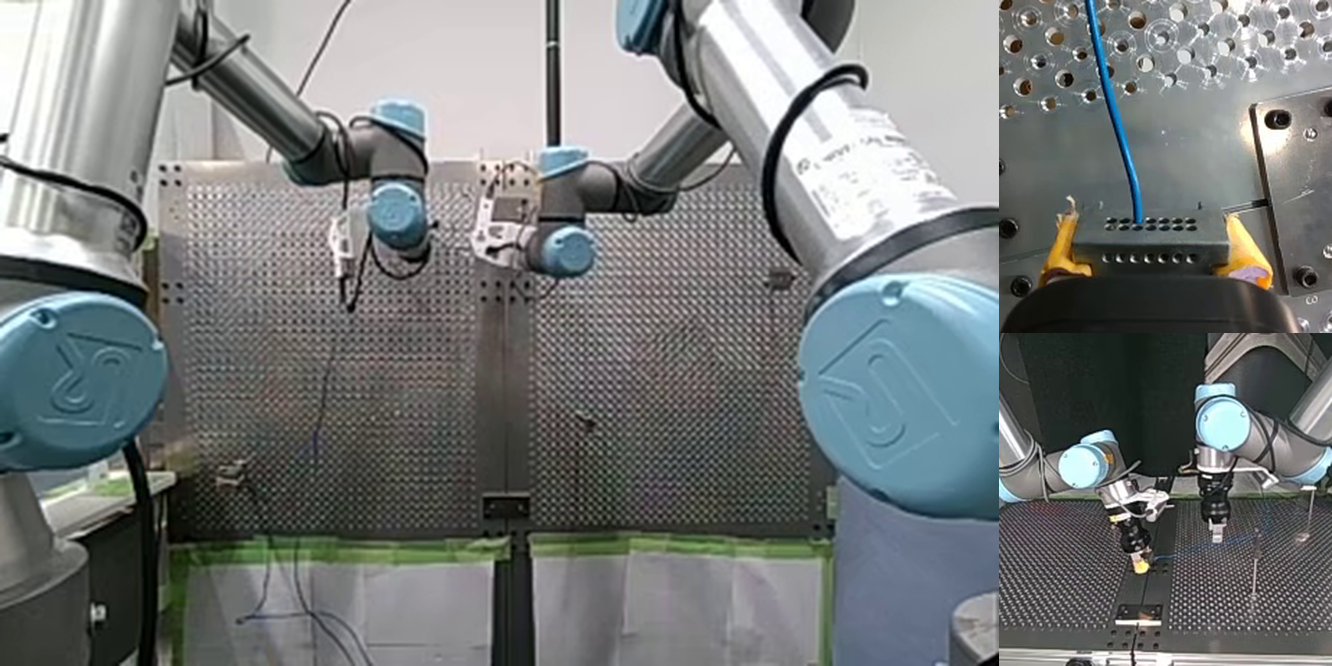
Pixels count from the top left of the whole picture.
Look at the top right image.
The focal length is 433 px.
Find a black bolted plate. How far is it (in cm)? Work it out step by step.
Position in the image: (1316, 189)
Edge pixels: (1301, 92), (1331, 289)
Size in pixels = √((1331 − 1301)² + (289 − 92)²) = 199 px
Real size ≈ 10.1 cm
Distance from the camera = focal length × real size ÷ size in pixels = 433 × 10.1 ÷ 199 = 22.0 cm
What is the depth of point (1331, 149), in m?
0.22
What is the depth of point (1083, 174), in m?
0.21
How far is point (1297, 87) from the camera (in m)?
0.22
